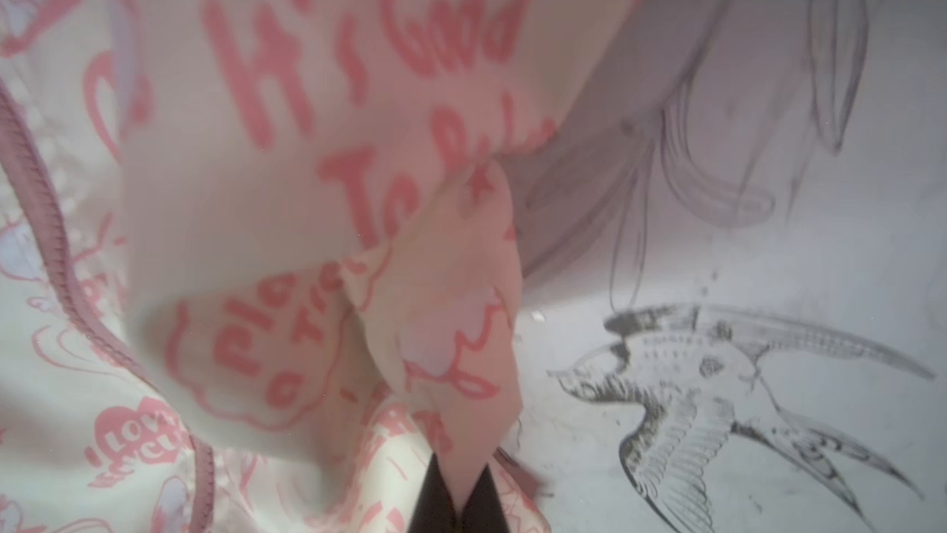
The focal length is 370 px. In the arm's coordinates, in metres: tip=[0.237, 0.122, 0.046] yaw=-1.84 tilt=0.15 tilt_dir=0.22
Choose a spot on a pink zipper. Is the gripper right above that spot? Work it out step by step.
Pink zipper: pixel (49, 233)
Spot straight below the gripper: (466, 371)
Error right in the image ~ -0.129 m
Error up in the image ~ 0.047 m
Image right, in the arm's axes = (cos(yaw), sin(yaw)) = (cos(-1.84), sin(-1.84)) = (-0.266, -0.964)
Image up, in the arm's axes = (-sin(yaw), cos(yaw)) = (0.964, -0.266)
Move = error right * image right + error up * image up = -0.129 * (-0.266, -0.964) + 0.047 * (0.964, -0.266) = (0.080, 0.112) m
Target = tip + move = (0.237, 0.122) + (0.080, 0.112) = (0.317, 0.234) m
Distance to move = sqrt(0.080**2 + 0.112**2) = 0.138 m
Lined up (within 0.02 m)? 0.138 >= 0.02, so no
